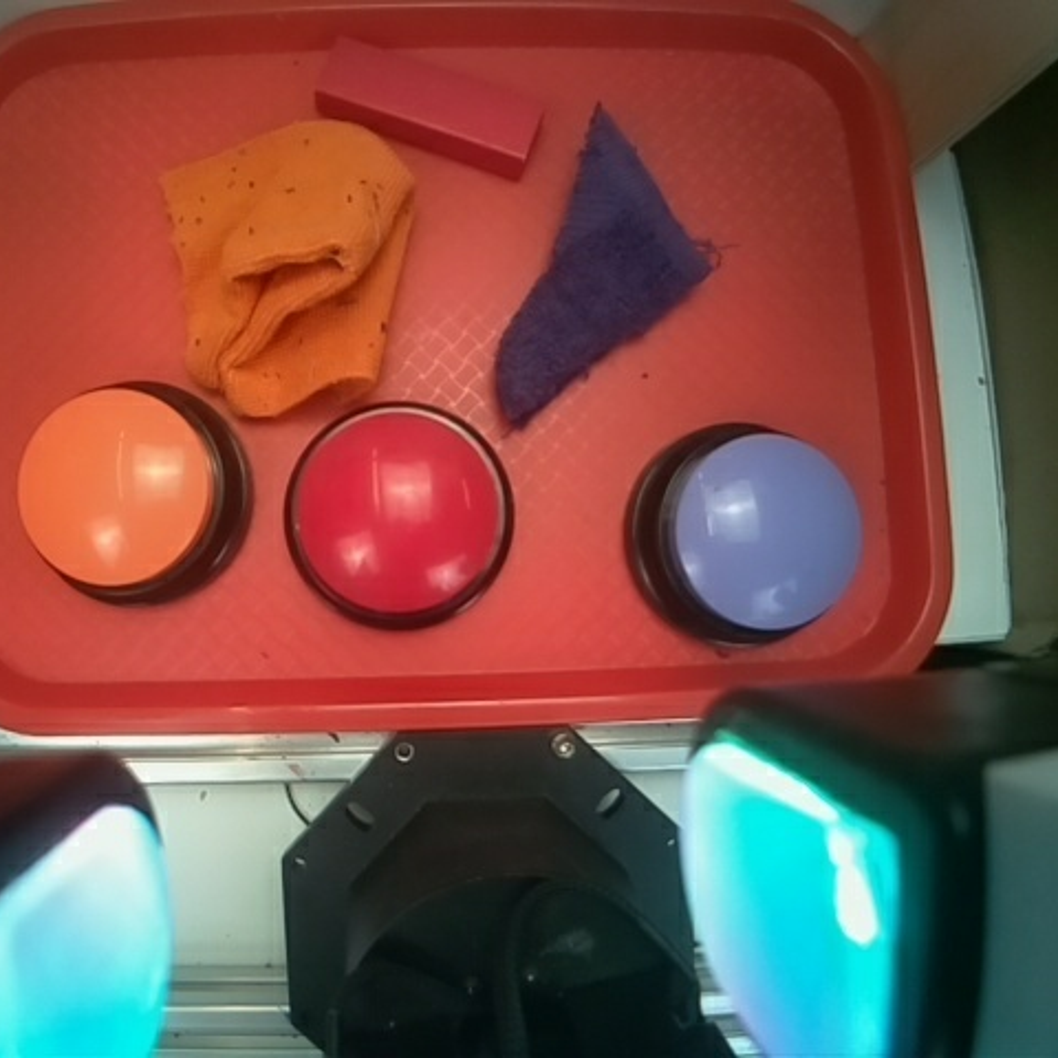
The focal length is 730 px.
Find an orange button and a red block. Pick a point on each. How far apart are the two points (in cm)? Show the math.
Orange button: pixel (126, 488), depth ≈ 27.0 cm
Red block: pixel (428, 104), depth ≈ 30.8 cm
Difference across the image ≈ 20.4 cm
Depth difference = 30.8 - 27.0 = 3.8 cm
Straight-line distance = √(difference across the image² + depth difference²) = √(20.4² + 3.8²) = 20.8 cm
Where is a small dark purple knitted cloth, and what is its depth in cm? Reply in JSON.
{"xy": [594, 270], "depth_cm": 31.3}
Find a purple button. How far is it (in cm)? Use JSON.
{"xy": [759, 530], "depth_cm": 26.9}
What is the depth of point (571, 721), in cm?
29.0
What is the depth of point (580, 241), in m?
0.313
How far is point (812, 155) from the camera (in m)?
0.319
